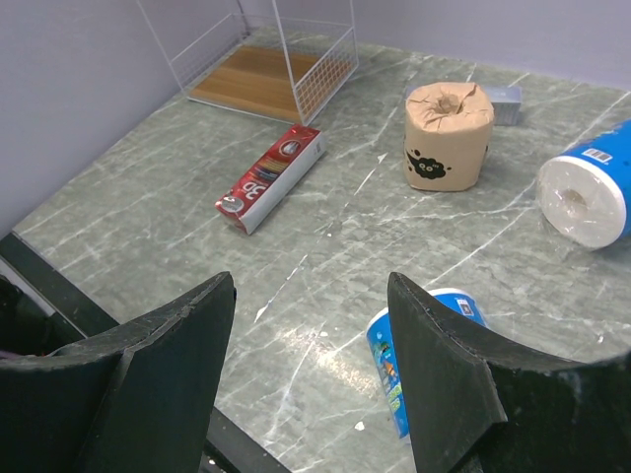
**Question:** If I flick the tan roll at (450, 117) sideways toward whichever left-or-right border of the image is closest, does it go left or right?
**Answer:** Right

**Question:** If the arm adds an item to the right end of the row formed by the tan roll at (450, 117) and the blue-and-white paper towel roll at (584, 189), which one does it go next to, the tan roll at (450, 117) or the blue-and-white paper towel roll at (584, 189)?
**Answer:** The blue-and-white paper towel roll

